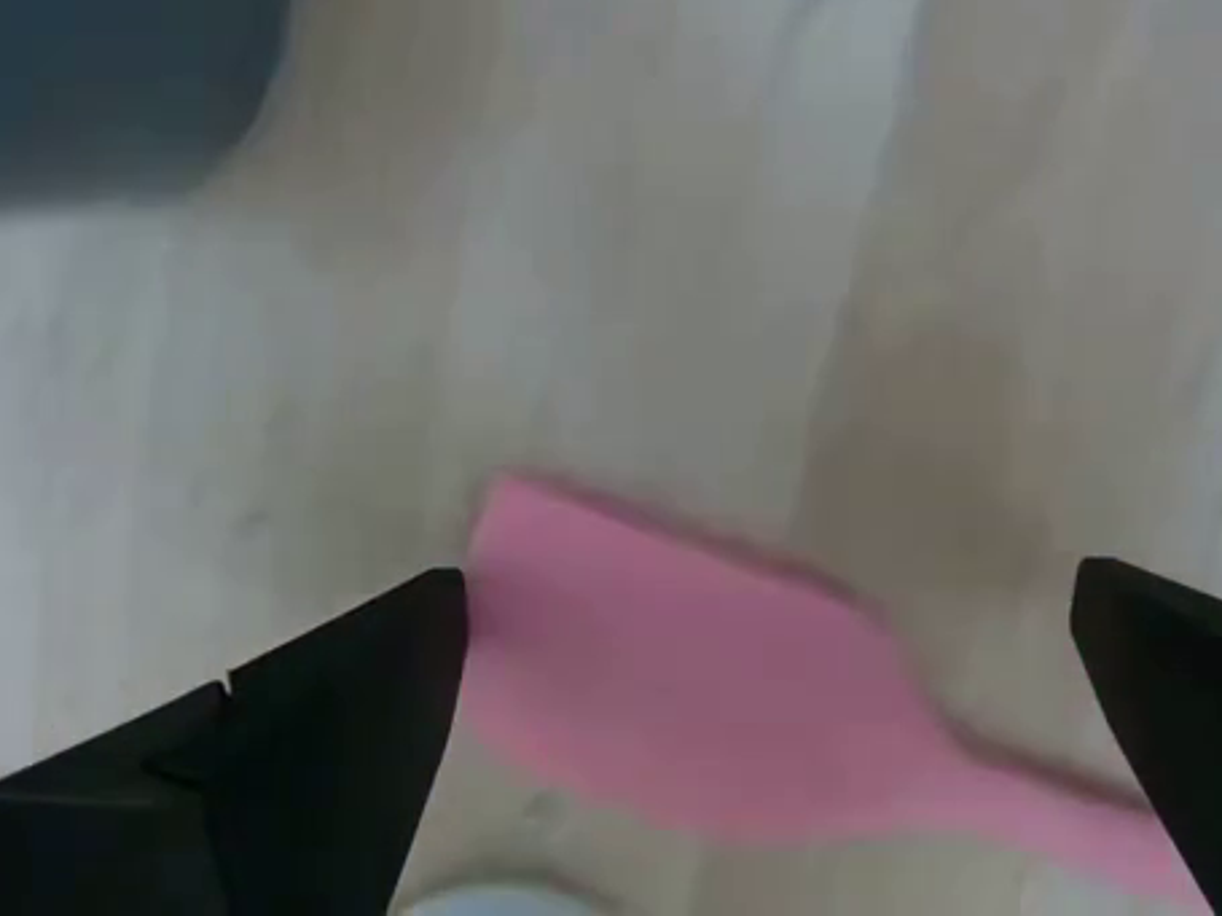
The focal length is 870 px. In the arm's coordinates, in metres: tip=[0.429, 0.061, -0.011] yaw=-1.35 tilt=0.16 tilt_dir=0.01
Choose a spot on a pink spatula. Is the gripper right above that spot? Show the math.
Pink spatula: pixel (686, 686)
Where the gripper would land: (764, 592)
Gap right in the image ≈ -0.010 m
Gap up in the image ≈ -0.009 m
Image right, in the arm's axes = (cos(yaw), sin(yaw)) = (cos(-1.35), sin(-1.35)) = (0.219, -0.976)
Image up, in the arm's axes = (-sin(yaw), cos(yaw)) = (0.976, 0.219)
Move = gap right × image right + gap up × image up = -0.010 × (0.219, -0.976) + (-0.009) × (0.976, 0.219) = (-0.011, 0.008) m
New position = tip + move = (0.429, 0.061) + (-0.011, 0.008) = (0.418, 0.069) m
Length of the move = √((-0.011)² + 0.008²) = 0.014 m
Lined up (within 0.02 m)? 0.014 < 0.02, so yes
